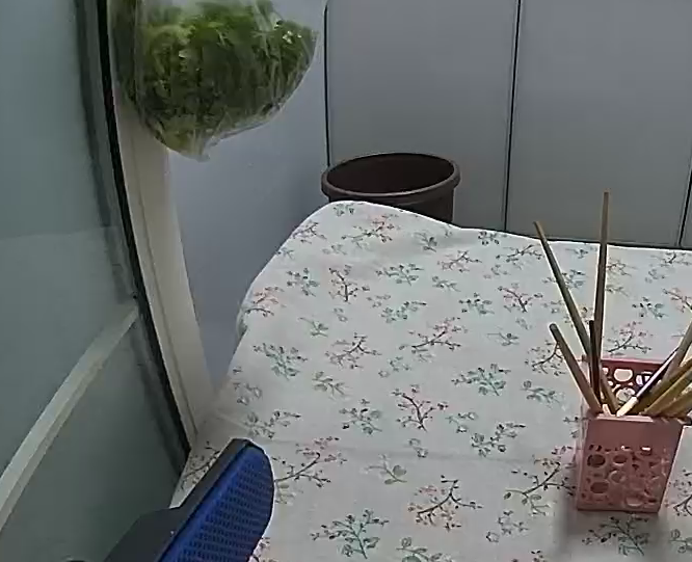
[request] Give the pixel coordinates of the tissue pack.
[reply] no tissue pack visible
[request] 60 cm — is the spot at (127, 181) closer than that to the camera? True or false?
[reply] true
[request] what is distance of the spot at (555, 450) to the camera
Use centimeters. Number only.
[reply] 50.5
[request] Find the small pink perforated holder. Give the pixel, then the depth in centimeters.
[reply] (631, 461), 40.9 cm
